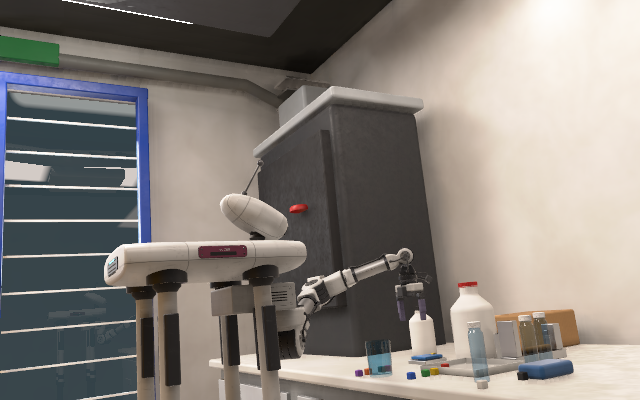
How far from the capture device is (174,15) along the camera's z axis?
124.71 inches

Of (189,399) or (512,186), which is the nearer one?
(512,186)

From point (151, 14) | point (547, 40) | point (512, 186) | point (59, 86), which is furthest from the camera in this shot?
point (59, 86)

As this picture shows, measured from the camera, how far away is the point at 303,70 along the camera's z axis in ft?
14.987

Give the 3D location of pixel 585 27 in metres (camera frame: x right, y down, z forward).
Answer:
(1.193, -0.775, 2.368)

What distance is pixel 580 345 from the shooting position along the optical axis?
2212 mm

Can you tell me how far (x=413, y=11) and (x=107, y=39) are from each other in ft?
7.110

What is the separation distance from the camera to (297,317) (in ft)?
5.238

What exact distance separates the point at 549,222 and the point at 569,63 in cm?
74.4

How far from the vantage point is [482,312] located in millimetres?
2033

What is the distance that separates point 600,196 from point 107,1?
107.98 inches

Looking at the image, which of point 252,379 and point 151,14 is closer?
point 252,379

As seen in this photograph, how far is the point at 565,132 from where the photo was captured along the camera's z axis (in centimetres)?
244.6

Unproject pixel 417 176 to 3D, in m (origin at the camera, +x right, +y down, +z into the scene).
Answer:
(0.563, -0.136, 3.043)

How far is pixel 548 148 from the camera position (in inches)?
99.37

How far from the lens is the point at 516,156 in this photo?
2.688 m

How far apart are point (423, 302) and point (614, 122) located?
3.868ft

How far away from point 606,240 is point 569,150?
441mm

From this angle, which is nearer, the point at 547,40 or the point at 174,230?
the point at 547,40

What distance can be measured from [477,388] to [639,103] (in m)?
1.455

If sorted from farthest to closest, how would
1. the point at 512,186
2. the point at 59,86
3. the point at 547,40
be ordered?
the point at 59,86
the point at 512,186
the point at 547,40

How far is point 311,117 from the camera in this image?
3092 millimetres

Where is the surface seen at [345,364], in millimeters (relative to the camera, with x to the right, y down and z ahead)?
(113, 728, 2332)
